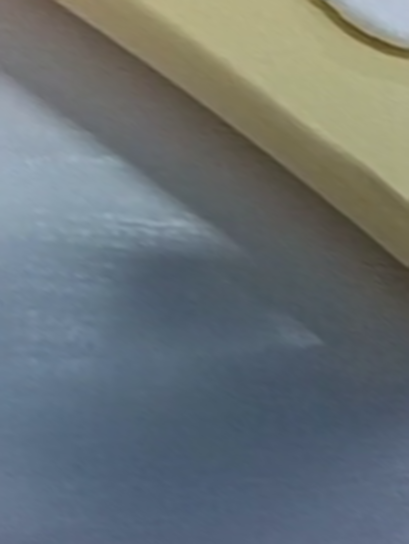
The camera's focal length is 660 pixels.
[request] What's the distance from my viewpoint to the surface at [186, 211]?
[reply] Around 0.085 m
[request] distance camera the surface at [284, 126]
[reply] Around 0.092 m
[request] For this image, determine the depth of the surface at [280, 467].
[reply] Around 0.080 m
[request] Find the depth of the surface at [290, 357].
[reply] Around 0.085 m
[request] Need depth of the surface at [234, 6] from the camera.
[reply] Around 0.096 m
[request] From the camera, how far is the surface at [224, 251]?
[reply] Around 0.085 m
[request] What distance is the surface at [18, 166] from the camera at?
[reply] Around 0.077 m
